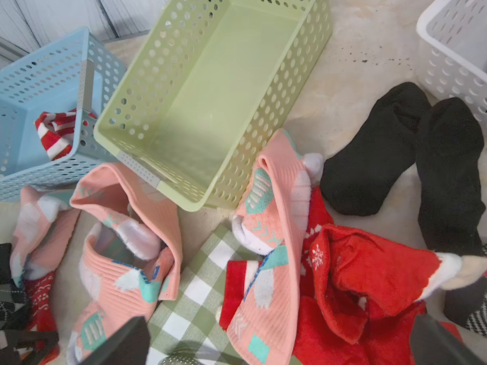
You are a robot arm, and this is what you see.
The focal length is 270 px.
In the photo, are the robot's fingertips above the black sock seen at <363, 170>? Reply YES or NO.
NO

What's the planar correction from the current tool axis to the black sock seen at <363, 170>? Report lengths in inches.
right: 3.4 in, then down: 1.8 in

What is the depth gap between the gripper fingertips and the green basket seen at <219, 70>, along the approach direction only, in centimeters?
about 36.3 cm

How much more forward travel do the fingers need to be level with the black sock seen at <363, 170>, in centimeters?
about 20.1 cm

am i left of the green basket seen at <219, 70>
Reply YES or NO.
NO

